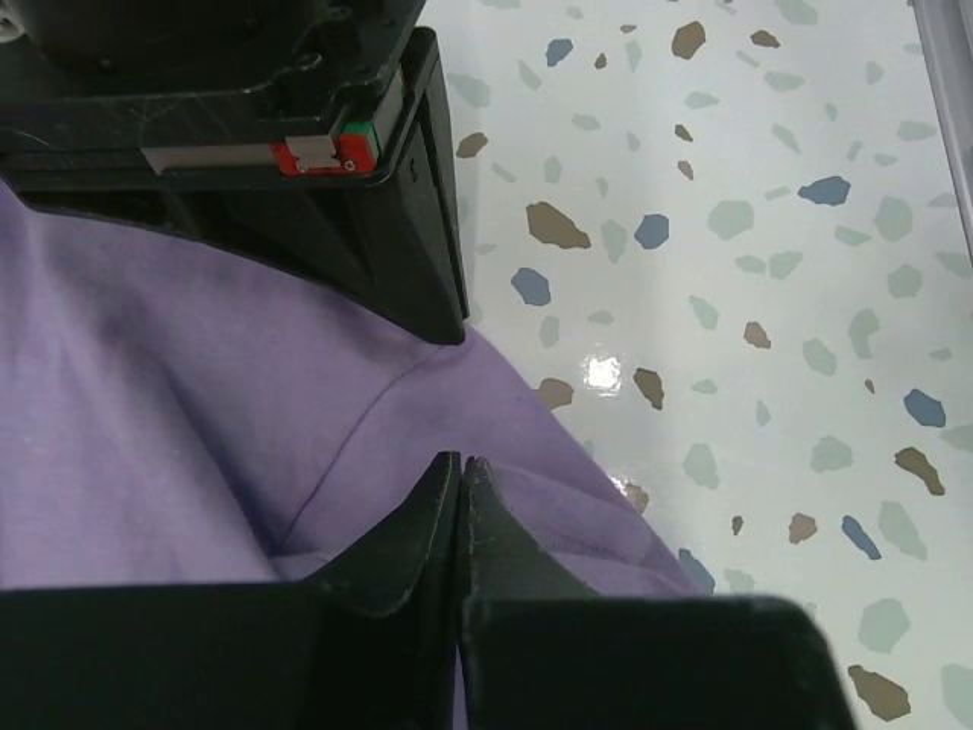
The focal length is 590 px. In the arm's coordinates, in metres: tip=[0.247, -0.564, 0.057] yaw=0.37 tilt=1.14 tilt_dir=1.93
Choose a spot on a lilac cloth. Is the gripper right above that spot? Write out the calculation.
Lilac cloth: at (215, 422)
Going straight down, the gripper lands at: (465, 485)
Offset right in the picture ≈ -0.079 m
Offset up in the picture ≈ 0.020 m
Picture right, in the arm's axes = (cos(yaw), sin(yaw)) = (cos(0.37), sin(0.37)) = (0.932, 0.362)
Picture up, in the arm's axes = (-sin(yaw), cos(yaw)) = (-0.362, 0.932)
Move = offset right · picture right + offset up · picture up = -0.079 · (0.932, 0.362) + 0.020 · (-0.362, 0.932) = (-0.081, -0.010) m
New position = tip + move = (0.247, -0.564) + (-0.081, -0.010) = (0.166, -0.574) m
Distance to move = √((-0.081)² + (-0.010)²) = 0.082 m
Lined up (within 0.02 m)? 0.082 ≥ 0.02, so no
